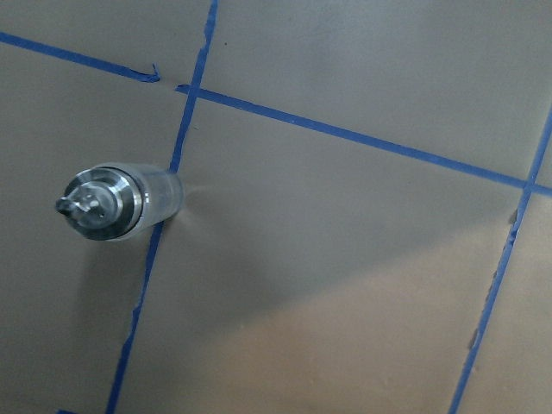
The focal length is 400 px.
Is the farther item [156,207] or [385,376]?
[385,376]

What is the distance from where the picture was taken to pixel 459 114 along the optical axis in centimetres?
45.4

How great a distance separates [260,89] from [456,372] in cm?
41.1

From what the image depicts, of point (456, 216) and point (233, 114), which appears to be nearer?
point (233, 114)

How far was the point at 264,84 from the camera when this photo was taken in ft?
1.429

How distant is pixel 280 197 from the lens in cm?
45.0

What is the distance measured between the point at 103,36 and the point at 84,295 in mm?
282

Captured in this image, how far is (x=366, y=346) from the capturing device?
1.561 feet

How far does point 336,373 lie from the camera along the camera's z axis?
0.476 m

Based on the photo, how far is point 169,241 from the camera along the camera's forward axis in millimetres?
447

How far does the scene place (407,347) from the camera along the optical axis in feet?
1.574

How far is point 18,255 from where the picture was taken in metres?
0.436

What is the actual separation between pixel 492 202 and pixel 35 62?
528mm

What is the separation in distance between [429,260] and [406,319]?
7.6cm

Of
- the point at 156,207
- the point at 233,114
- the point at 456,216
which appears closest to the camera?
the point at 156,207

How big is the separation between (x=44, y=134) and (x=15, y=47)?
9.3 cm

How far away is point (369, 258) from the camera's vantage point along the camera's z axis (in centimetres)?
46.5

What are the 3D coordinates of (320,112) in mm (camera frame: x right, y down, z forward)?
(48, -103, 443)

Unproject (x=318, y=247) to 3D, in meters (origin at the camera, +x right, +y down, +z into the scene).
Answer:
(0.048, 0.048, 0.459)

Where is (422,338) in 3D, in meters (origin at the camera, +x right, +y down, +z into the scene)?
(0.175, 0.160, 0.480)

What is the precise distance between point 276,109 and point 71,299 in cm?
31.1

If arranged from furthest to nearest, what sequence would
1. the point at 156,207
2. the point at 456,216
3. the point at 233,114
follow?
the point at 456,216 → the point at 233,114 → the point at 156,207
